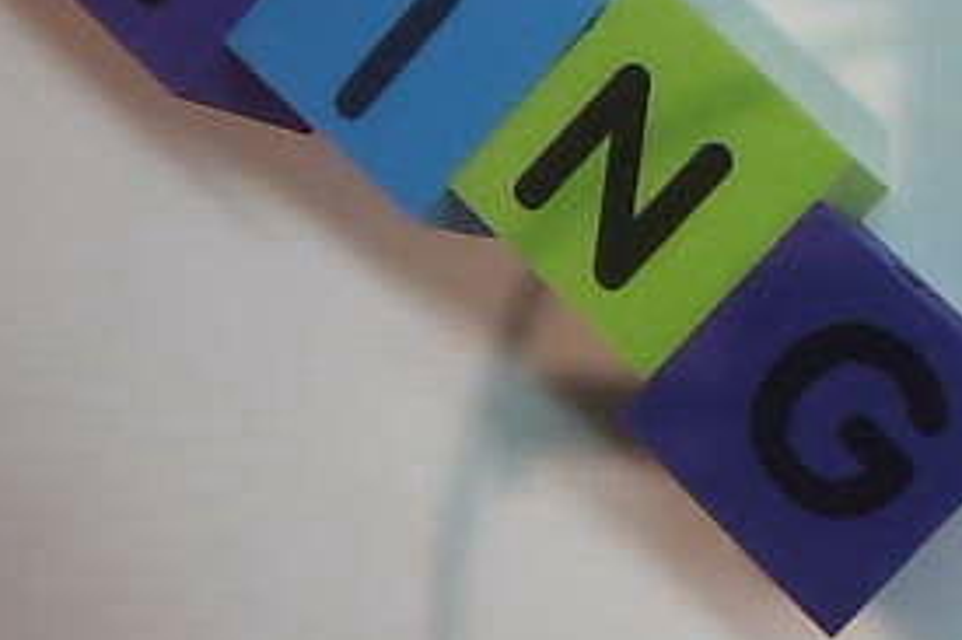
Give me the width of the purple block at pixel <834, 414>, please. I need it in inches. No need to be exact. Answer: Approximately 2 in.
